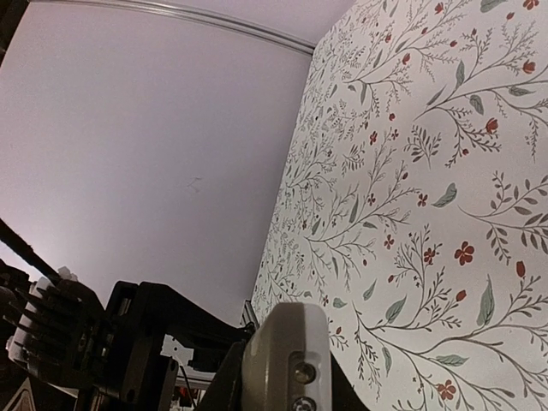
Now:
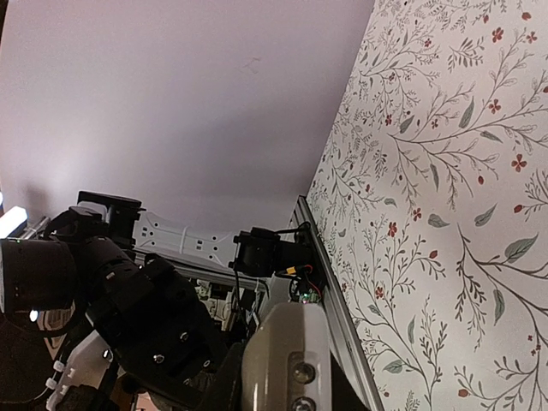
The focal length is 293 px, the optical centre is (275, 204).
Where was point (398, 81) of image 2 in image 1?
[310, 190]
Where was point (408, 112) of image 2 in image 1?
[317, 216]
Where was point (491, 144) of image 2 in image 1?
[370, 231]
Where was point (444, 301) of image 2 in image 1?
[350, 367]
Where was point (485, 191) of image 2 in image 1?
[368, 270]
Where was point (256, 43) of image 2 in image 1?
[197, 164]
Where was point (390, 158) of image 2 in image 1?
[306, 258]
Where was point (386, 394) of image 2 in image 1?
out of view
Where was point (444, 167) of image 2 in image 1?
[341, 257]
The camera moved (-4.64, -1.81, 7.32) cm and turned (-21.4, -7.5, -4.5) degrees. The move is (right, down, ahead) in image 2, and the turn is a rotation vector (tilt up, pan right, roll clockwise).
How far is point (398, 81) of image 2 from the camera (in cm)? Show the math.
Same point in image 1: (310, 190)
Lens distortion: too large to triangulate
Depth ~ 37.5 cm
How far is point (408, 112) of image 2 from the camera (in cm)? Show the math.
Same point in image 1: (317, 216)
Lens distortion: too large to triangulate
Depth ~ 34.0 cm
